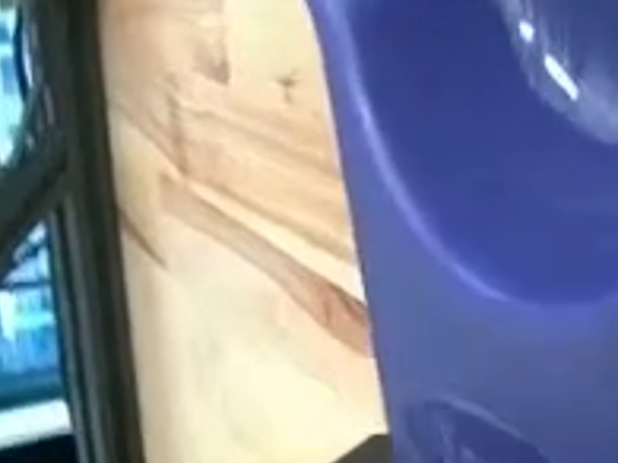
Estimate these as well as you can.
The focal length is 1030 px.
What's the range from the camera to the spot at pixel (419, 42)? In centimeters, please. Roughly 8.4 cm.
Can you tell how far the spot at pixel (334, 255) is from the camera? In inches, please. I'd estimate 11.1 in.
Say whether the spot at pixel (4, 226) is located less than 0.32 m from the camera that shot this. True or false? False
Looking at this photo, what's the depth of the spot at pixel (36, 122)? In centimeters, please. I'd say 53.5 cm.
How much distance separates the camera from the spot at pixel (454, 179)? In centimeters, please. Roughly 7.6 cm from the viewpoint.
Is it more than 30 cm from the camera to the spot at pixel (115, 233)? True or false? True
